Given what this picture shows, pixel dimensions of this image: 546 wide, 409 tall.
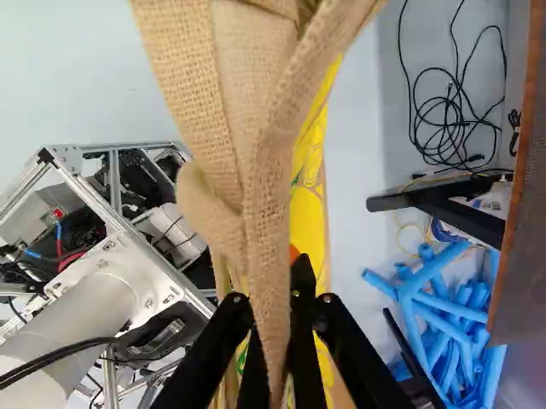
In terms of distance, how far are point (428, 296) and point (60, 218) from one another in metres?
1.46

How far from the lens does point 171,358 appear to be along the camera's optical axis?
22.64 inches

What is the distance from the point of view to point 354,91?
82.3cm

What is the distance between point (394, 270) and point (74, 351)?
125.8 centimetres

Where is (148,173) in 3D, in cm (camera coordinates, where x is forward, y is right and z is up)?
(58.0, -37.4, 11.3)

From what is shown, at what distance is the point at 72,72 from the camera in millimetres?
780

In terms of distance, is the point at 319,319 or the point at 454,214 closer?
the point at 319,319

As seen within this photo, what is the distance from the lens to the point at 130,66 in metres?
0.78

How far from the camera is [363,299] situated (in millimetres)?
1196

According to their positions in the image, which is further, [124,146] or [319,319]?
[124,146]

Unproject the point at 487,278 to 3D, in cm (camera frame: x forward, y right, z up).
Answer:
(109.8, 114.9, -36.2)

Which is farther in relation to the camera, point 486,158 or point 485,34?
point 486,158

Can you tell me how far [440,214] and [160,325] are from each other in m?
0.97

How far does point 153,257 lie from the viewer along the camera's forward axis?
414 millimetres

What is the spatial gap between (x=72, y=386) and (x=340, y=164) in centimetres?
98.1

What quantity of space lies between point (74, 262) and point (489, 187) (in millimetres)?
1495

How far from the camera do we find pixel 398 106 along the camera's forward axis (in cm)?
84.4

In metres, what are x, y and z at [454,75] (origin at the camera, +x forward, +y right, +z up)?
(0.802, 0.708, 0.560)

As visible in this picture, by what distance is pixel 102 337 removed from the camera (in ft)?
1.09

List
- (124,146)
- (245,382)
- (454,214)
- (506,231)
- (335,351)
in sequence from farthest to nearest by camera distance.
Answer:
(454,214) > (124,146) > (506,231) > (335,351) > (245,382)

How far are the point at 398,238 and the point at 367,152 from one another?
487 millimetres

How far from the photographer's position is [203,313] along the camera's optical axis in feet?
1.54

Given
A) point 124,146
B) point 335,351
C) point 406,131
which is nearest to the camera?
point 335,351
